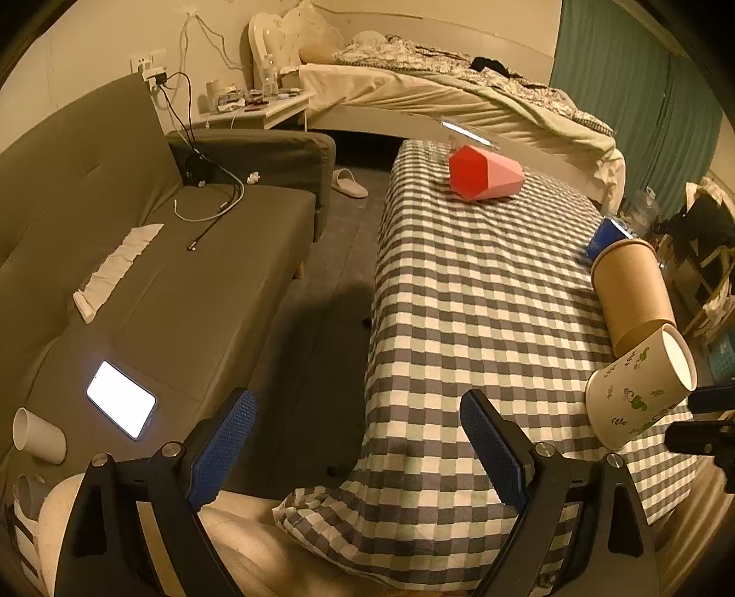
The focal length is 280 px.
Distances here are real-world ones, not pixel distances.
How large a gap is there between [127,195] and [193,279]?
39.3 centimetres

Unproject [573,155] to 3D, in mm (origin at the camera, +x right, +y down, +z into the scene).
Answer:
(1115, -821, 956)

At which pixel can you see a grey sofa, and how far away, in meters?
(137, 256), 0.502 meters

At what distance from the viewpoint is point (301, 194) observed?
0.675 metres

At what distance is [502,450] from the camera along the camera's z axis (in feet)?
0.235

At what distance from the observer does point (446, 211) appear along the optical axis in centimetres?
27.8

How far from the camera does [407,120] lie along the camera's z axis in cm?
109.1

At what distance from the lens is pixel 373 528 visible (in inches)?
4.40

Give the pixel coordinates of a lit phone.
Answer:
(120, 398)

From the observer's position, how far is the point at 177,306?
1.419 ft

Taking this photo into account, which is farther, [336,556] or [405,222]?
[405,222]

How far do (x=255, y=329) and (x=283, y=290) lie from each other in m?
0.161

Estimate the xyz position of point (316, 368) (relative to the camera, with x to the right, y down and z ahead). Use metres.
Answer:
(-0.102, 0.136, 0.695)

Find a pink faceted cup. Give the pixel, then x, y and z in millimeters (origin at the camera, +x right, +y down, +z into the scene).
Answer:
[486, 174], at (141, -152, 257)

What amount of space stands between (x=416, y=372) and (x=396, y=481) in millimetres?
66

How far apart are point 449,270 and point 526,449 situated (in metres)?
0.174

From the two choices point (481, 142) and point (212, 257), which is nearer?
point (481, 142)

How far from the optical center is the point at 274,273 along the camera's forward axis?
1.758 ft

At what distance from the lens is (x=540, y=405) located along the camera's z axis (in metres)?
0.152

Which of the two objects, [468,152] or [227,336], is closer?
[468,152]
